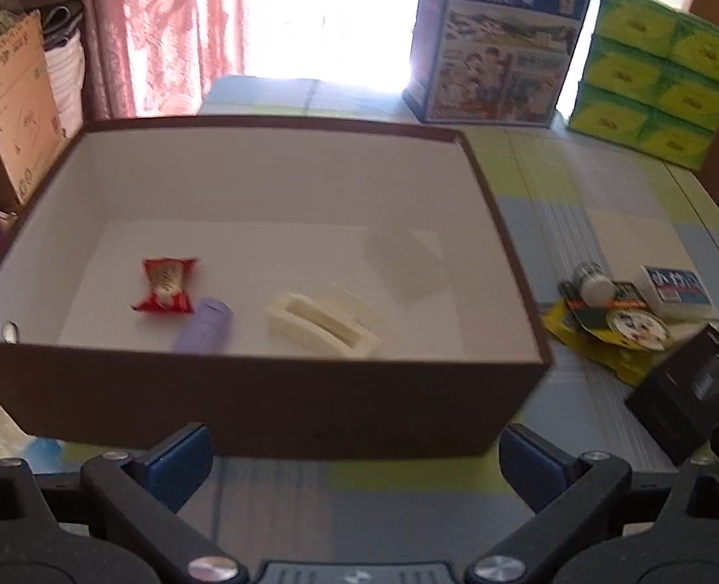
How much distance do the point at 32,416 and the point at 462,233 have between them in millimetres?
358

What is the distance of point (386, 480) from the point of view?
305mm

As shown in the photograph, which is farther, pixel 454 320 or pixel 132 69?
pixel 132 69

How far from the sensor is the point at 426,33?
1.904 feet

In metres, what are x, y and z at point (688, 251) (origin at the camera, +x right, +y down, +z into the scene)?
(0.427, -0.056, 0.530)

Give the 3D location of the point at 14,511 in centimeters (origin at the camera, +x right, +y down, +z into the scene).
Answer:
(-6.9, 4.3, 7.2)

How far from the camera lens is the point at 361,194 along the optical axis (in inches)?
17.68

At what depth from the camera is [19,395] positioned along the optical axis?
9.63 inches

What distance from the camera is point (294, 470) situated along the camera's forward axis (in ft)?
0.996

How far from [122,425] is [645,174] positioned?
2.452ft

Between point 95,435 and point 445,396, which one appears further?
point 95,435

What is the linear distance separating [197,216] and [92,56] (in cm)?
129.6

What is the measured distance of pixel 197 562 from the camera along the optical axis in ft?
0.196

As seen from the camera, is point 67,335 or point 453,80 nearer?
point 67,335

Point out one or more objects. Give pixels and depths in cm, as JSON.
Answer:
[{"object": "big milk carton", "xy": [505, 64], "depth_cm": 59.8}, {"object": "purple tube", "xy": [205, 326], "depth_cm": 34.7}, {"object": "brown box", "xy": [262, 398], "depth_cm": 25.0}, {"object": "cream hair clip", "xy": [321, 324], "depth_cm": 37.0}, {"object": "blue-and-white pack", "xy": [677, 292], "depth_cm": 42.8}, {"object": "red snack packet", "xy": [167, 285], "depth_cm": 36.8}]

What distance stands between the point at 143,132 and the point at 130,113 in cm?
134.3

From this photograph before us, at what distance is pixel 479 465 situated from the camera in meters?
0.319

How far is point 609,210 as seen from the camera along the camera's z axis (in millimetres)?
562
